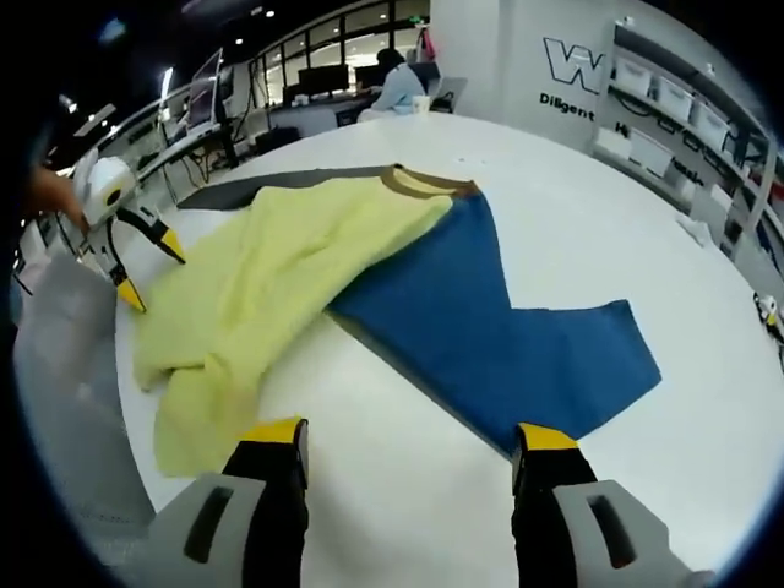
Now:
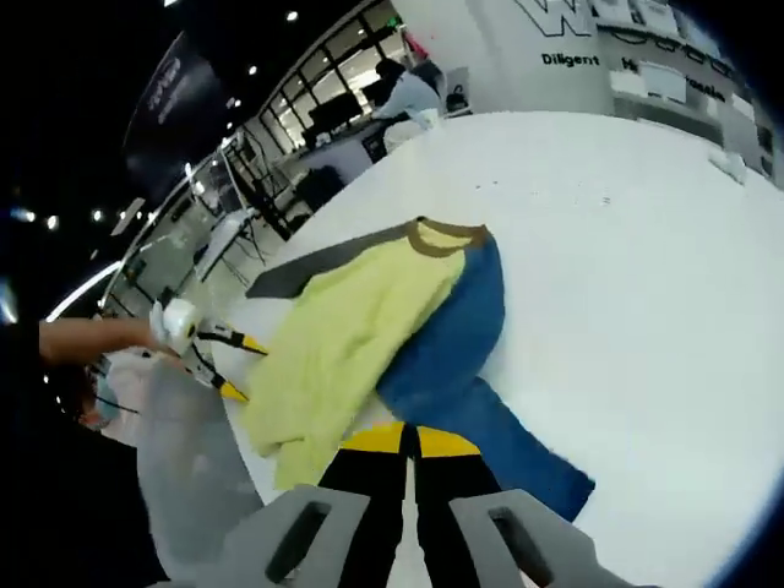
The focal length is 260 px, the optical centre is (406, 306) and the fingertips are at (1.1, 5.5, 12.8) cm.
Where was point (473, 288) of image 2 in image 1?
[457, 229]
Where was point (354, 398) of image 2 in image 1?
[292, 318]
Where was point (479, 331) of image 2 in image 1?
[463, 269]
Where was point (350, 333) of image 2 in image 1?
[300, 247]
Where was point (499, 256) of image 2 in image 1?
[489, 209]
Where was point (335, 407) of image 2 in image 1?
[261, 327]
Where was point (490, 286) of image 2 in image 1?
[478, 231]
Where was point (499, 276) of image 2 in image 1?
[490, 226]
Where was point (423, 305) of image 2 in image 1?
[398, 233]
